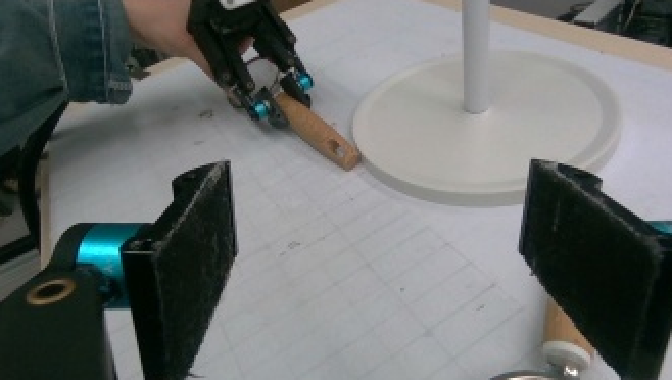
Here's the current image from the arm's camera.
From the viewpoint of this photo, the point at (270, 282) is 11.3 inches away.
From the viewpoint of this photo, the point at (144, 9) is 16.0 inches away.
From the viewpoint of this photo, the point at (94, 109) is 22.0 inches away.
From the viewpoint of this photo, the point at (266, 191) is 14.1 inches away.
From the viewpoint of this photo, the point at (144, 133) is 18.8 inches away.
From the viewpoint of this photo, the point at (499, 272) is 10.1 inches away.
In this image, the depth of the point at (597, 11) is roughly 59.0 inches.
